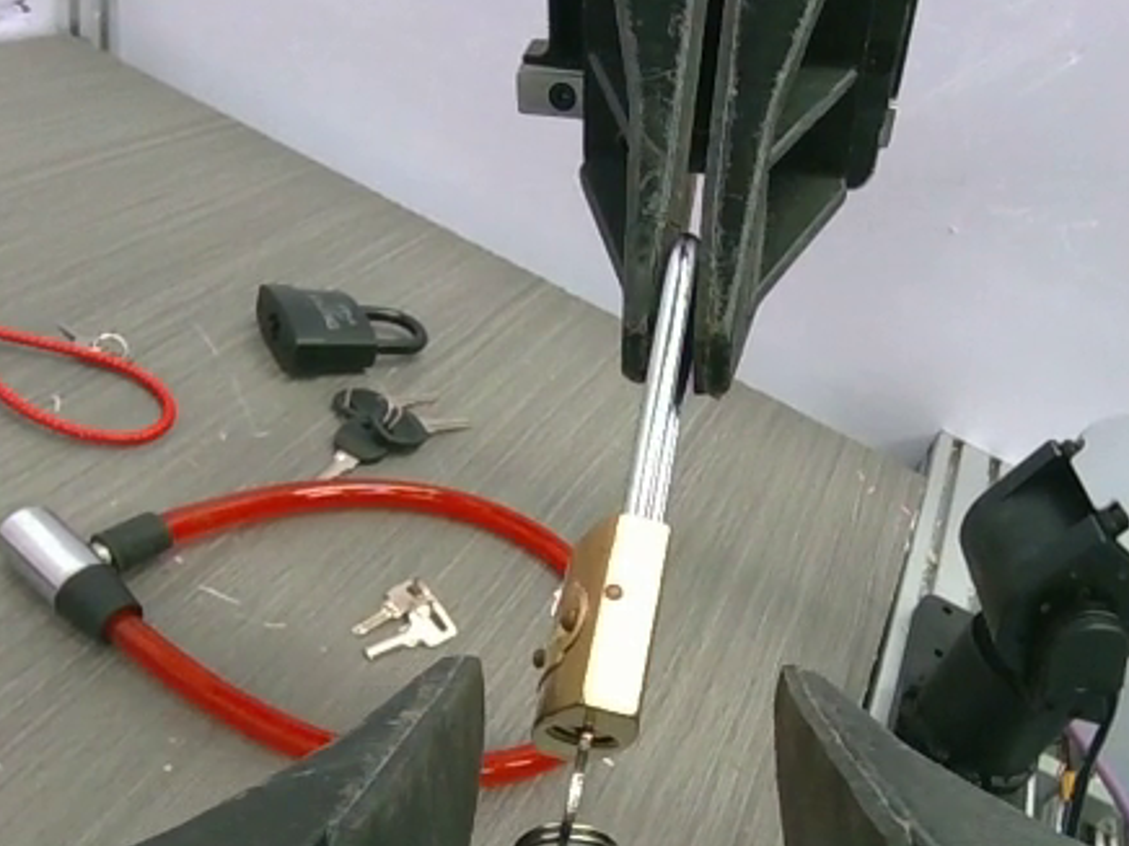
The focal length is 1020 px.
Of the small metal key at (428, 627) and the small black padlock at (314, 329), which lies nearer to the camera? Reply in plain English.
The small metal key, I think.
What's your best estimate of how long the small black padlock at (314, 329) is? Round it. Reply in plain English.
My estimate is 0.09 m.
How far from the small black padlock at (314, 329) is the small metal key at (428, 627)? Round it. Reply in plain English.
About 0.19 m, straight-line.
